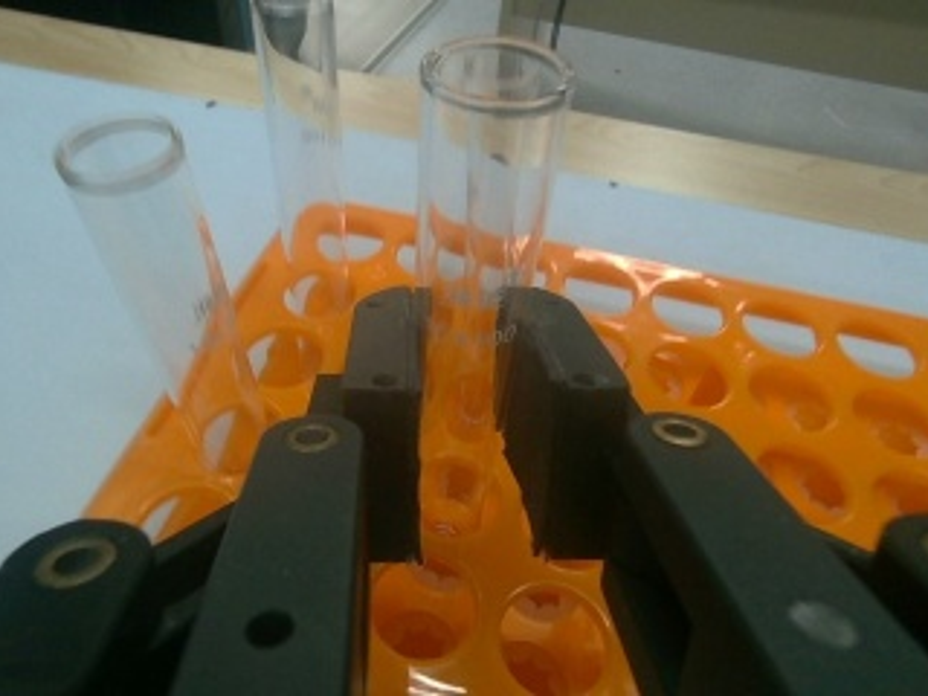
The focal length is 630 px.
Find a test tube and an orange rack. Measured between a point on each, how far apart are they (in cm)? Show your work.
Test tube: pixel (308, 224), depth ≈ 14.9 cm
Orange rack: pixel (868, 398), depth ≈ 14.2 cm
Offset in the image plane ≈ 13.4 cm
Depth offset = 14.9 - 14.2 = 0.7 cm
Distance = sqrt(offset in the image plane^2 + depth offset^2) = sqrt(13.4^2 + 0.7^2) = 13.4 cm
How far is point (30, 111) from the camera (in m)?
0.31
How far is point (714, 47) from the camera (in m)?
1.22
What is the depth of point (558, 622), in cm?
10.7
